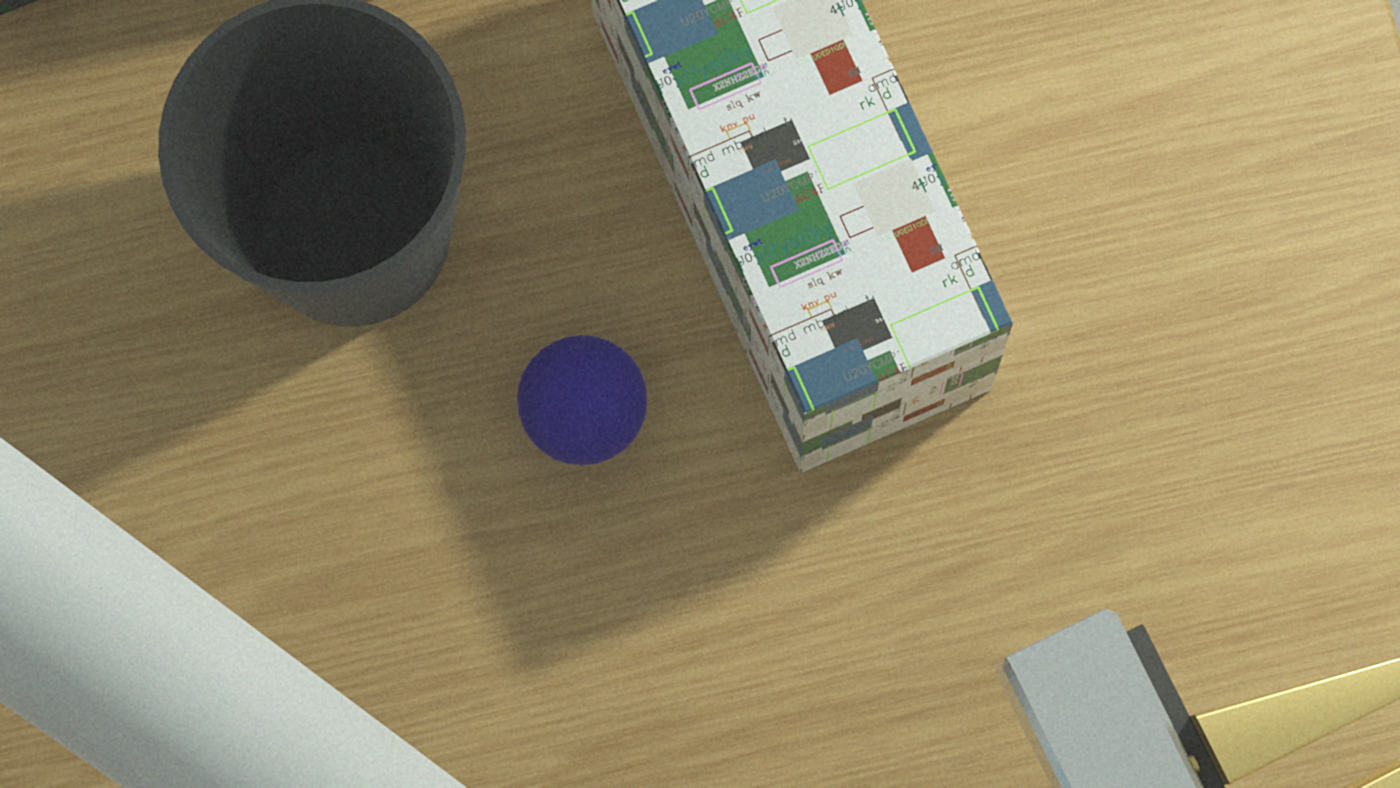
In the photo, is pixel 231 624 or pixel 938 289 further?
pixel 938 289

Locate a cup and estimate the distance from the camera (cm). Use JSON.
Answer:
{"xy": [317, 156], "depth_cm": 114.6}

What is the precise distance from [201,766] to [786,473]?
1.005ft

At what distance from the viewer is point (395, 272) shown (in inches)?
41.11

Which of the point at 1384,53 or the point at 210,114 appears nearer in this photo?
the point at 210,114

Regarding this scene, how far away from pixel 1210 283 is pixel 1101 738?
202 mm

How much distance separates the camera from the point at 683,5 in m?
1.055

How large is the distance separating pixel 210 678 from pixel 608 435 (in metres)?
0.259

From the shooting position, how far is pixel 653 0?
1.055m

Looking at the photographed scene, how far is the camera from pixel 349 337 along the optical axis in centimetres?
113.9

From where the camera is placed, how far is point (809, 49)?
3.451 ft

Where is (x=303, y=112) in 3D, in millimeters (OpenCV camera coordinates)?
(-122, -86, 1118)

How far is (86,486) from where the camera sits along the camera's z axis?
113.1 cm

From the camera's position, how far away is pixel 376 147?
114.7 cm

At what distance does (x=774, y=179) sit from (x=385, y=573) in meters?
0.184

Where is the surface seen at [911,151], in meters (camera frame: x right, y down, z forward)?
(0.061, -0.069, 1.045)

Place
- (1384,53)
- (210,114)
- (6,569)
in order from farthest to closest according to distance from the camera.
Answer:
1. (1384,53)
2. (210,114)
3. (6,569)

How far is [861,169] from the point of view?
1045 mm
